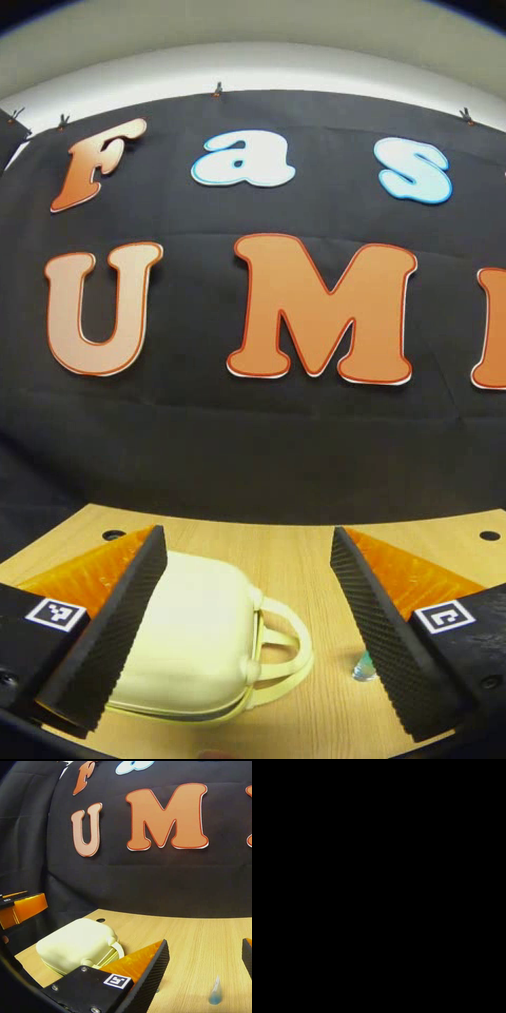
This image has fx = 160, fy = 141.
### Could you tell me how far apart pixel x=214, y=941 and the light wooden table at x=200, y=937 really are? Reply in plain English.
Between pixel x=214, y=941 and the light wooden table at x=200, y=937, the distance is 6.0cm.

### From the camera's point of view, is pixel x=214, y=926 or pixel x=214, y=941 farther away? Reply in plain English.
Between pixel x=214, y=941 and pixel x=214, y=926, the object deeper in the scene is pixel x=214, y=926.

### How far away does the light wooden table at x=200, y=937 sit from the point where this was shot? Reply in plain English.
Seen from the camera, the light wooden table at x=200, y=937 lies at a depth of 50.8cm.

### How much distance lies between pixel x=161, y=895 and pixel x=182, y=807, point to point? Reply in plain English.
As the crow flies, pixel x=161, y=895 to pixel x=182, y=807 is 44.2cm.

### Pixel x=185, y=933 or pixel x=160, y=911, which one's closer? Reply in plain English.
Between pixel x=185, y=933 and pixel x=160, y=911, the nearer to the camera turns out to be pixel x=185, y=933.

### Distance from camera: which is greater, pixel x=161, y=895 or pixel x=182, y=807? Reply in plain English.
Seen from the camera, of pixel x=161, y=895 and pixel x=182, y=807 the further one is pixel x=161, y=895.

